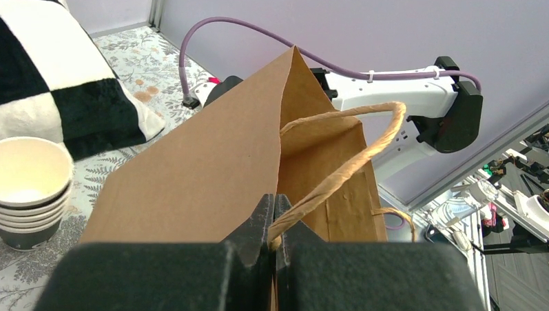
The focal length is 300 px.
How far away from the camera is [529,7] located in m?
0.574

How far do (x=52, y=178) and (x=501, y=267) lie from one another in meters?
3.019

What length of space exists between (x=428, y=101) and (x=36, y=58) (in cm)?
59.4

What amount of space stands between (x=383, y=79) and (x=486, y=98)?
452mm

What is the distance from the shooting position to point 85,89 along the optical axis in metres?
0.524

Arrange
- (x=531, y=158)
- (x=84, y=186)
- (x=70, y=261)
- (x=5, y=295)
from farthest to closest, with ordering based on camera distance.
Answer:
1. (x=531, y=158)
2. (x=84, y=186)
3. (x=5, y=295)
4. (x=70, y=261)

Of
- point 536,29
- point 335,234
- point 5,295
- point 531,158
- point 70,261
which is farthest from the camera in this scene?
point 531,158

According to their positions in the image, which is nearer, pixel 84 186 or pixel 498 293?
pixel 84 186

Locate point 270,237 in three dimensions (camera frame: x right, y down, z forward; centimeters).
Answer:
(-0.1, 2.5, 8.9)

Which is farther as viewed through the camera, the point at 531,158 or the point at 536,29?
the point at 531,158

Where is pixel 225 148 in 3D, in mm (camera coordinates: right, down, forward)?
(-33, -5, 205)

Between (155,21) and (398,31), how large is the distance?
765 mm

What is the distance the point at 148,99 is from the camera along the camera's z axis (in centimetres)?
74.5

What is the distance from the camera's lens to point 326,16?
755 mm

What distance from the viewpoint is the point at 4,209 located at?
340 mm

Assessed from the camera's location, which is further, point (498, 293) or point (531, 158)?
point (498, 293)

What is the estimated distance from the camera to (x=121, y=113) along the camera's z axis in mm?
596

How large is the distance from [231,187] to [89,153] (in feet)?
1.692

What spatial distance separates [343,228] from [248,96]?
0.134 metres

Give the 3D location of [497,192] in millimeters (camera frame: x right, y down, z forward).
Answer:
(615, 101, 793)

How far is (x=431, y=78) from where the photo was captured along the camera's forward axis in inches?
16.14

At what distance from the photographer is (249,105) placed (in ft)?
0.712

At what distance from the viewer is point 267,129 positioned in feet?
0.606
